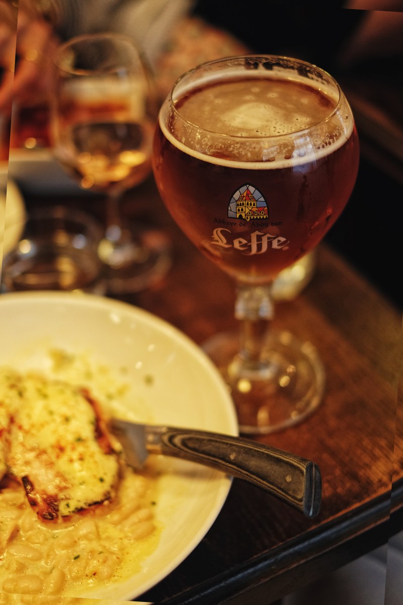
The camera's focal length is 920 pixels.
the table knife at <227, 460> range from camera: 0.442 metres
